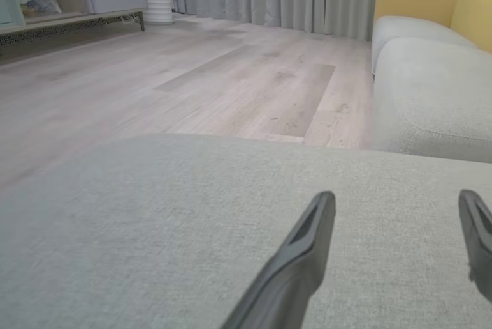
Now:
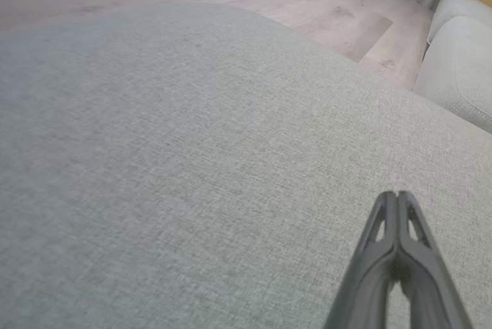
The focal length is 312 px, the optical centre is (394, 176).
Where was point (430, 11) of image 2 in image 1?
[368, 42]
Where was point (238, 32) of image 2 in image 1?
[125, 174]
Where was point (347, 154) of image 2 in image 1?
hidden
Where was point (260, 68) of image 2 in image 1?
[147, 213]
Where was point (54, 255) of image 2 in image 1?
out of view
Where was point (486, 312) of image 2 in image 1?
out of view
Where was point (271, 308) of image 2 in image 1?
out of view
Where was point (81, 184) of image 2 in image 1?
out of view
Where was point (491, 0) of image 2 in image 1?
[418, 11]
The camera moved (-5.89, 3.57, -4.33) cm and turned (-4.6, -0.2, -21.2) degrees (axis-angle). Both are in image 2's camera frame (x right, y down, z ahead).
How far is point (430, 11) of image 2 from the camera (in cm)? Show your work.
Match in image 1: (368, 42)
Lens distortion: small
Without the rotation = (368, 42) rotated by (4.6, 0.2, 21.2) degrees = (425, 12)
Shift in x = 425 - 430 = -5 px, too small to triangulate
Estimated depth ~ 311.9 cm
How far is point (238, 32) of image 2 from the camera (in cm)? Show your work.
Match in image 1: (125, 174)
Lens distortion: too large to triangulate
Estimated depth ~ 30.5 cm
